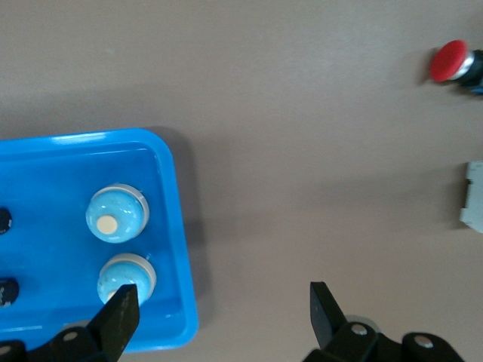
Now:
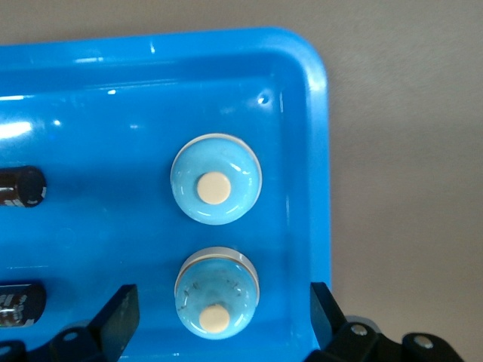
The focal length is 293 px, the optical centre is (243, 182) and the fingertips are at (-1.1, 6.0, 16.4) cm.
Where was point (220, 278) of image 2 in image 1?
[121, 275]
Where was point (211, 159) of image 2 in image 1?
[105, 206]
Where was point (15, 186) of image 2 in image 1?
out of view
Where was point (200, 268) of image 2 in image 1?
[110, 269]
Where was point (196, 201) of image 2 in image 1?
[98, 232]
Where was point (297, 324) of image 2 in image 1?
[181, 301]
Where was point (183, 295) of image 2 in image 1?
[100, 285]
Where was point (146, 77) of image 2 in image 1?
[63, 153]
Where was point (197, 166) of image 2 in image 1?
[98, 210]
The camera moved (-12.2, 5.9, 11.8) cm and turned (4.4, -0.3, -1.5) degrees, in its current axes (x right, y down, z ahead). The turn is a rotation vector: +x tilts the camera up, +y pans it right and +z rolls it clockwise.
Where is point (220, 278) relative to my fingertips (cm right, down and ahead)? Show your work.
In image 1: (121, 275)
Lens distortion: small
With the camera's turn undone = (121, 275) rotated by (-4.4, 0.3, 1.5) degrees = (117, 297)
Disparity in x = 117 − 220 = -103 px
Pixels from centre = 117 − 243 = -126 px
Depth = (focal length × move right − pixels from centre × move ahead) ÷ disparity = (293 × (-12.2) − (-126) × 11.8) ÷ (-103) = (-3574.6 − (-1486.8)) ÷ (-103) = -2087.8 ÷ (-103) = 20.3 cm
Right of the camera = (x − centre x) × depth ÷ focal length = (220 − 243) × 20.3 ÷ 293 = -1.6 cm
Down from the camera = (y − centre y) × depth ÷ focal length = (278 − 182) × 20.3 ÷ 293 = 6.7 cm
From the fingertips = (right, down, depth) − fingertips = (-1.6, 6.7, 20.3) − (-1.1, 6.0, 16.4) = (-0.5, 0.7, 3.9) cm
Is that point where the fingertips would close? no
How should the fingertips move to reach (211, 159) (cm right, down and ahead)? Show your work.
In image 1: (105, 206)
Lens distortion: small
With the camera's turn undone = (105, 206) rotated by (-4.4, 0.3, 1.5) degrees = (105, 225)
Disparity in x = 105 − 211 = -106 px
Pixels from centre = 105 − 243 = -138 px
Depth = (focal length × move right − pixels from centre × move ahead) ÷ disparity = (293 × (-12.2) − (-138) × 11.8) ÷ (-106) = (-3574.6 − (-1628.4)) ÷ (-106) = -1946.2 ÷ (-106) = 18.4 cm
Right of the camera = (x − centre x) × depth ÷ focal length = (211 − 243) × 18.4 ÷ 293 = -2.0 cm
Down from the camera = (y − centre y) × depth ÷ focal length = (159 − 182) × 18.4 ÷ 293 = -1.4 cm
From the fingertips = (right, down, depth) − fingertips = (-2.0, -1.4, 18.4) − (-1.1, 6.0, 16.4) = (-0.9, -7.4, 2.0) cm
Is that point where the fingertips would close? no
